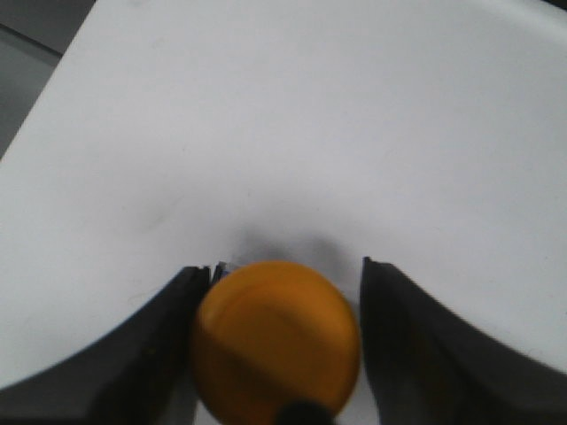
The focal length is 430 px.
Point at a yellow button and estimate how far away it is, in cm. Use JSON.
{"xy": [275, 336], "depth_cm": 9.5}
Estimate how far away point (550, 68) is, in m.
0.184
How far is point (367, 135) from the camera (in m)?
0.179
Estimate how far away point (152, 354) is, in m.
0.079
